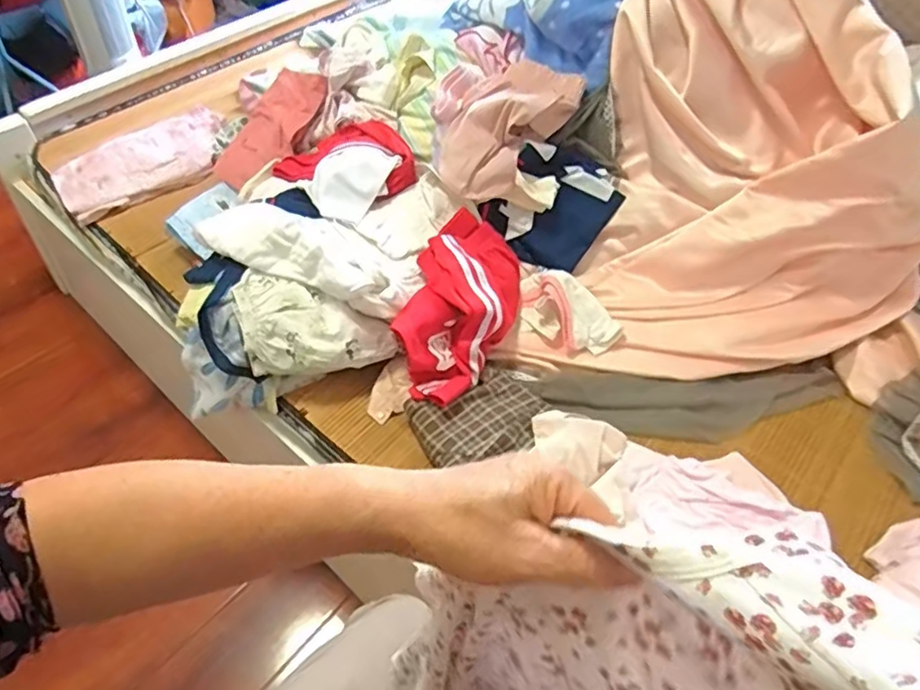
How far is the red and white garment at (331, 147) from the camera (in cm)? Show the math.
Endpoints: (272, 167), (417, 179)
Actual span ≈ 23.2 cm
Span in the image = sqrt((417 - 272)^2 + (179 - 167)^2) = 145 px
Focal length ≈ 630 px
Distance from the camera = focal length * actual span / span in the image = 630 * 23.2 / 145 = 100.8 cm
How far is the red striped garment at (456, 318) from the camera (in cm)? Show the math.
Endpoints: (507, 243), (410, 397)
Actual span ≈ 25.6 cm
Span in the image = sqrt((507 - 410)^2 + (397 - 243)^2) = 182 px
Distance from the camera = focal length * actual span / span in the image = 630 * 25.6 / 182 = 88.6 cm
